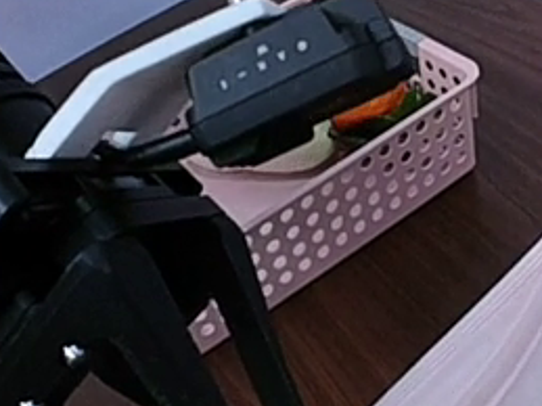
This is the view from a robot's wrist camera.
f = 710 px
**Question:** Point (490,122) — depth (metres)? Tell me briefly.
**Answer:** The camera depth at point (490,122) is 0.532 m.

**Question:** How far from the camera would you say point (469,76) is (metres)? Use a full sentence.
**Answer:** Relative to the camera, point (469,76) sits at a depth of 0.445 m.

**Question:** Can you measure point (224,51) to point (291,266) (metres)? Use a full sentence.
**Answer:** A string stretched from point (224,51) to point (291,266) would measure 0.295 m.

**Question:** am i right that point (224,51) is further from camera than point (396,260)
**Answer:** no

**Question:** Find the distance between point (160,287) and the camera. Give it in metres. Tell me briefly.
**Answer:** The camera's distance to point (160,287) comes out to 0.159 m.

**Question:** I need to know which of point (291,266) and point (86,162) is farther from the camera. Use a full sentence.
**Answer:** Of point (291,266) and point (86,162), the more remote from the camera is point (291,266).

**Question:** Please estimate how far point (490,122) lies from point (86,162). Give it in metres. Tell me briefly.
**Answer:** The distance of point (490,122) from point (86,162) is about 0.419 m.

